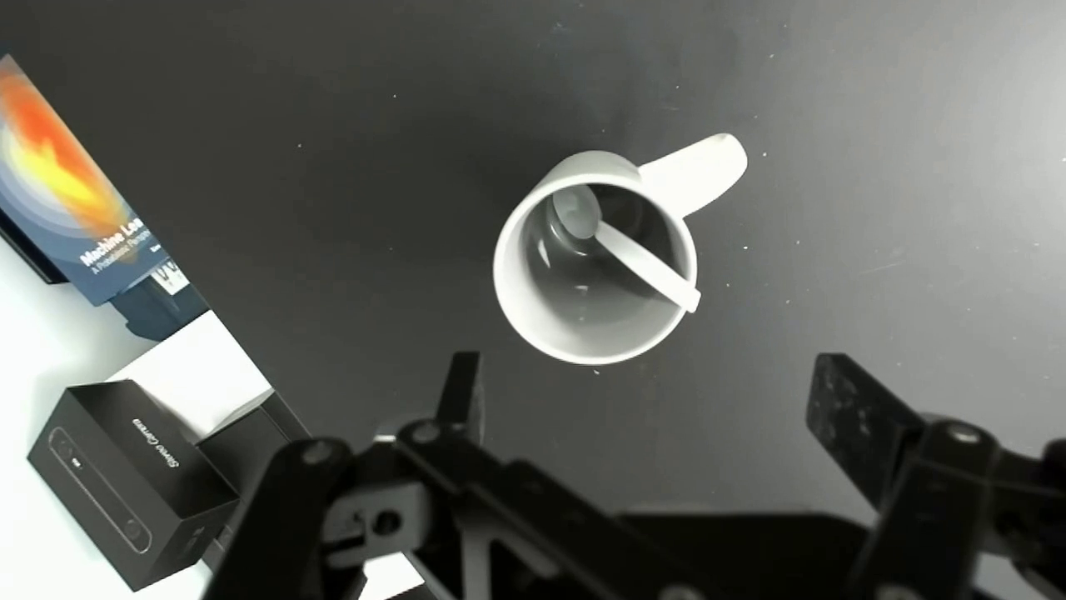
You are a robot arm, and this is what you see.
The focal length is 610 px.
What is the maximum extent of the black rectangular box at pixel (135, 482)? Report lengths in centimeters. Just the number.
22.4
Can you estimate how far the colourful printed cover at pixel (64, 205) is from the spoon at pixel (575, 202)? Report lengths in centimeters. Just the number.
62.0
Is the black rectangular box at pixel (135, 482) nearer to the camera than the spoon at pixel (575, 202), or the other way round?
spoon
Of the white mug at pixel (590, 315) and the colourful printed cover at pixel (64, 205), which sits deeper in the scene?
colourful printed cover
